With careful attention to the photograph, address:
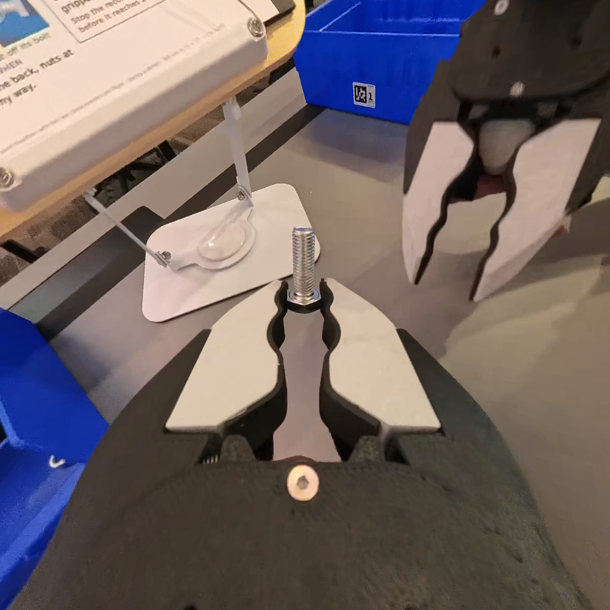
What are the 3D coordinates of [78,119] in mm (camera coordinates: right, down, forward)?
(-133, -109, 150)

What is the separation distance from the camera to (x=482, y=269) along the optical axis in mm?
143

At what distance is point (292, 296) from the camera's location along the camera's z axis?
12.0cm

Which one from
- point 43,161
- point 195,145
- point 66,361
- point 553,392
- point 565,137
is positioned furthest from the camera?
point 195,145

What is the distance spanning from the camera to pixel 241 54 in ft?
0.605

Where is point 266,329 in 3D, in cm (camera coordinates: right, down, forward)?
(-1.4, 0.9, 9.2)

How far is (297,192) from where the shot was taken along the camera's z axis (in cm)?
36.3

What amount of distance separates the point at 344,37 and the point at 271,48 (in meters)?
0.218

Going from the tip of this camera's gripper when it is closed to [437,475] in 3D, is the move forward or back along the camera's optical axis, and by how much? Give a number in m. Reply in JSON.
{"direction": "back", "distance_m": 0.089}

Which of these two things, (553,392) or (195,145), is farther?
(195,145)

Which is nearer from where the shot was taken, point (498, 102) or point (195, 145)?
point (498, 102)

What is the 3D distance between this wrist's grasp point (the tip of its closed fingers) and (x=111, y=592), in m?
0.121

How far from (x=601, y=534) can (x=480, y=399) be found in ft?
0.288

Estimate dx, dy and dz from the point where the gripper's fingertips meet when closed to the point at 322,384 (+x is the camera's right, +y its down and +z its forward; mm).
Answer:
(5, 34, -67)

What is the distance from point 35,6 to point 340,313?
0.260 m

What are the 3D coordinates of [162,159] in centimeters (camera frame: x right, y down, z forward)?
(-108.8, -111.0, 195.5)

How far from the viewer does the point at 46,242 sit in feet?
5.765

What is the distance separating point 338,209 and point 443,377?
0.293 meters

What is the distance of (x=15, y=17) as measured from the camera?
152 mm

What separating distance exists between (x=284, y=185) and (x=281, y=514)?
15.33 inches

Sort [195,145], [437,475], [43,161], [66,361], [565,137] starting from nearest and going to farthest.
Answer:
[437,475] < [565,137] < [43,161] < [66,361] < [195,145]

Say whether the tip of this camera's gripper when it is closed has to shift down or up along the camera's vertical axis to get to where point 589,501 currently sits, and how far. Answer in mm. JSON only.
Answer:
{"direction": "down", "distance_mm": 134}

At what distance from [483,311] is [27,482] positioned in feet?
1.461

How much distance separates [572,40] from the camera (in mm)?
116

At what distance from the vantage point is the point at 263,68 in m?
0.207

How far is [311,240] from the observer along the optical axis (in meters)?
0.107

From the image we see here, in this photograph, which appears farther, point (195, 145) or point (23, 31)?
point (195, 145)
